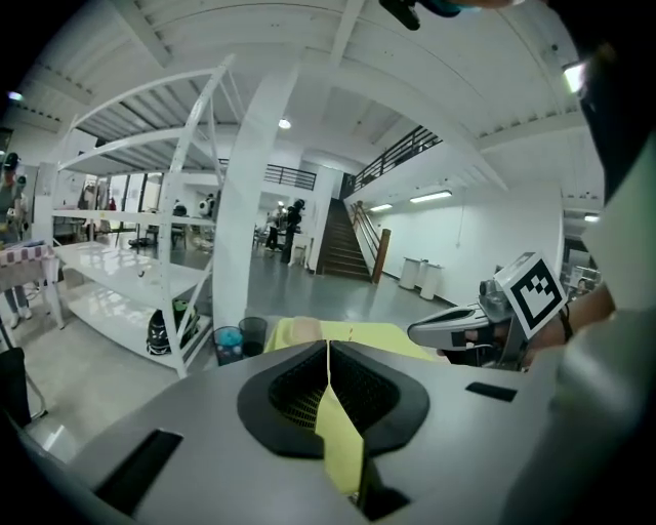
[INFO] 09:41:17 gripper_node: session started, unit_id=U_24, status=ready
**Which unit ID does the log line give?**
U_24

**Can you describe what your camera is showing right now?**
A wide-angle view of a large white indoor space shows a gripper holding something yellow in front, a white metal bunk-style rack on the left, a staircase further back, and a person's arm beside a device on the right.

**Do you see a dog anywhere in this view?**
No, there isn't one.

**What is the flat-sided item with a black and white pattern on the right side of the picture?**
It is a square marker tag, with a black and white pattern, mounted on a hand-held device.

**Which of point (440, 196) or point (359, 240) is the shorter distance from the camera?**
Point (440, 196)

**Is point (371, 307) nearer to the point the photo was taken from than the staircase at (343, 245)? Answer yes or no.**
Yes

